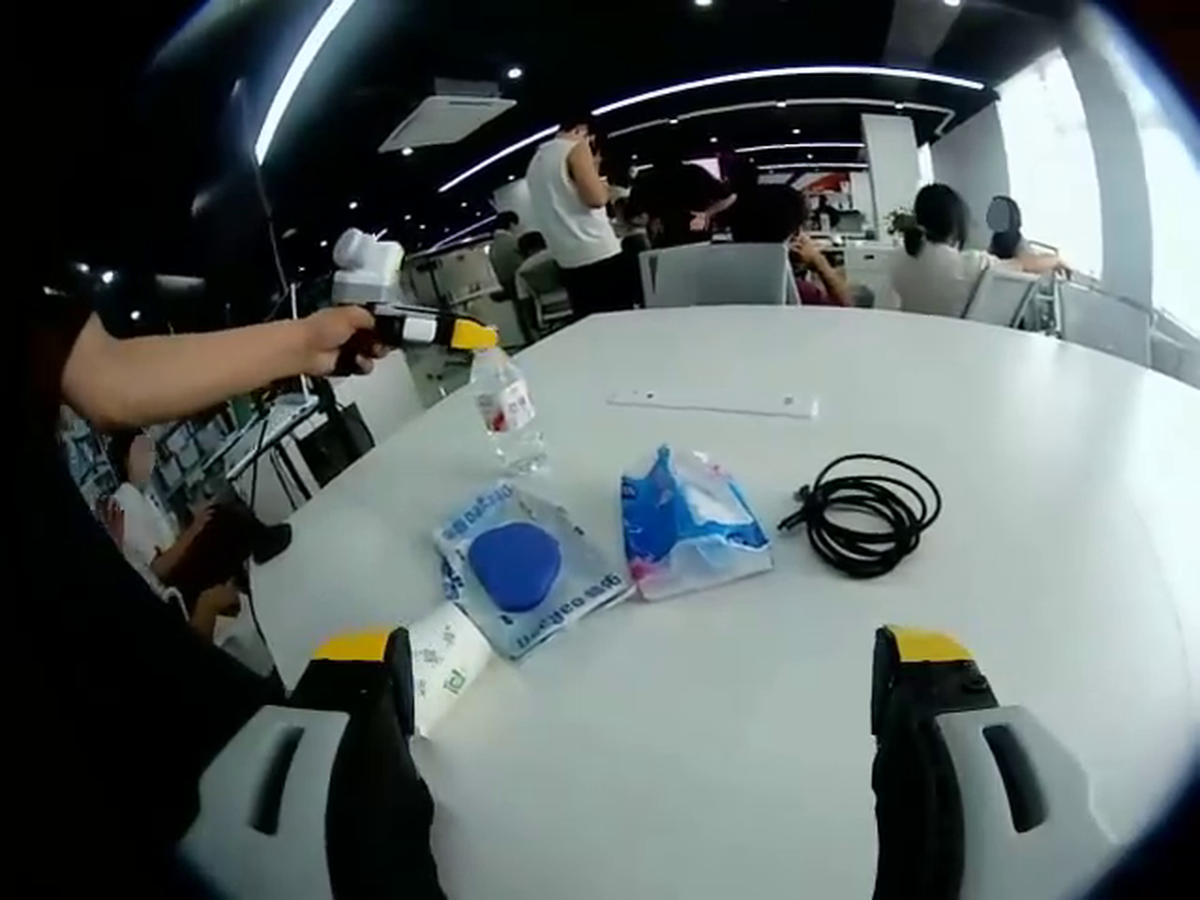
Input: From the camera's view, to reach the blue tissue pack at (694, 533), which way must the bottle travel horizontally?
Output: right
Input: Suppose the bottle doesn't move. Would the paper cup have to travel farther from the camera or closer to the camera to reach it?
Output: farther
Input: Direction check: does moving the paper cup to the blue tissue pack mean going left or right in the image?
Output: right
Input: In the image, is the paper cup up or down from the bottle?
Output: down
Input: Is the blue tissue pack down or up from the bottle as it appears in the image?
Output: down
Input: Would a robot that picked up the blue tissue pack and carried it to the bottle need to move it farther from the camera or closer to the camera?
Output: farther
